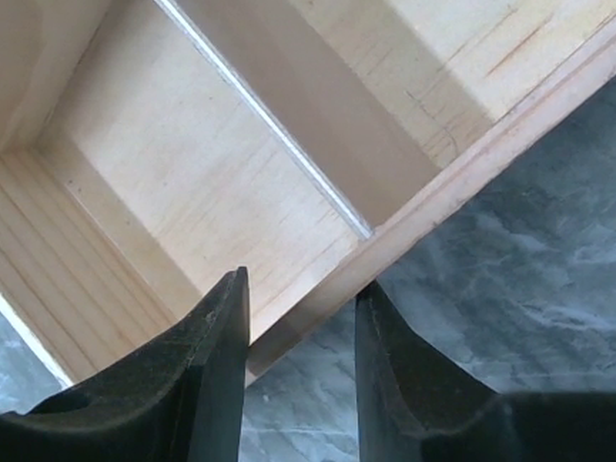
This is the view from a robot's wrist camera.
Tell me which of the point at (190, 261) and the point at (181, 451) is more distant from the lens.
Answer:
The point at (190, 261)
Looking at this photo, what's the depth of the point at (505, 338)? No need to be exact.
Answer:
0.17 meters
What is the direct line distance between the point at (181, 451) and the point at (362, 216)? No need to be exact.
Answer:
0.06 meters
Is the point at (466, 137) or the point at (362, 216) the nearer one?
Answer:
The point at (362, 216)
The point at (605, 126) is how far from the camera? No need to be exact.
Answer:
0.14 meters
